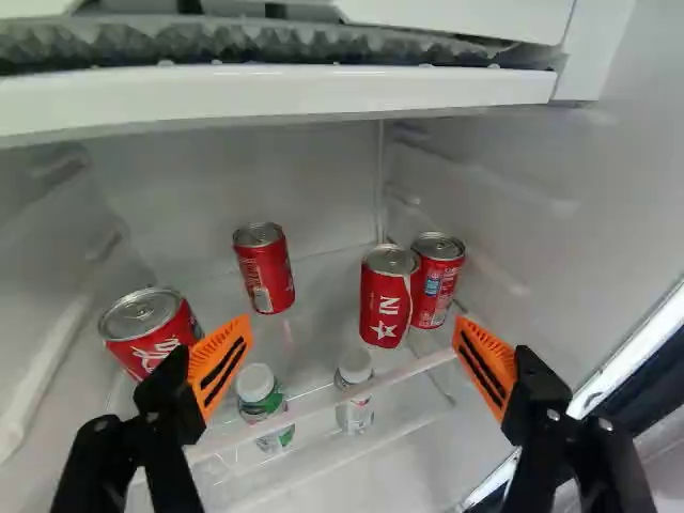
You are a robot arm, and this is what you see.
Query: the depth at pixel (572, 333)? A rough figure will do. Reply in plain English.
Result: Approximately 213 millimetres.
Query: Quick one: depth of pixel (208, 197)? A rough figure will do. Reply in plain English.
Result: 357 millimetres from the camera.
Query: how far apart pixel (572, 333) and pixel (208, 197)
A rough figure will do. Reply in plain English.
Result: My estimate is 441 millimetres.
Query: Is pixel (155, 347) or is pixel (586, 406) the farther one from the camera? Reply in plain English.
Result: My answer is pixel (586, 406).
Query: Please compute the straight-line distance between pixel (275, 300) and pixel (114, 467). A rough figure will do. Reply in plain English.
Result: Looks like 216 millimetres.
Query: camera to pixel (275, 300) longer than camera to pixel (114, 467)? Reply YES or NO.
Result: YES
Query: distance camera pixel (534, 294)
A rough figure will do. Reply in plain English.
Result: Close to 235 millimetres.
